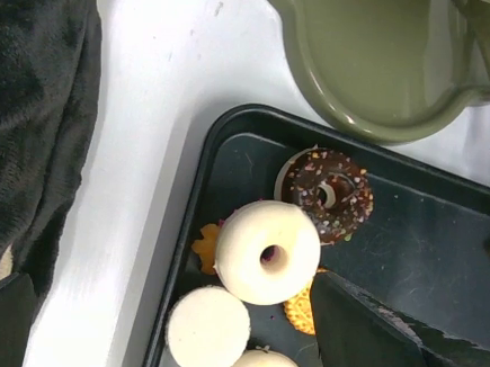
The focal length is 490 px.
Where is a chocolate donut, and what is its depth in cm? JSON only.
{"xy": [320, 180], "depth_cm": 33.2}
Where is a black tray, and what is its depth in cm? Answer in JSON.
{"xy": [417, 257], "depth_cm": 38.2}
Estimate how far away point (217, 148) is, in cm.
34.4
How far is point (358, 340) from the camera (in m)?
0.112
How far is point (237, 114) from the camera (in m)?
0.327
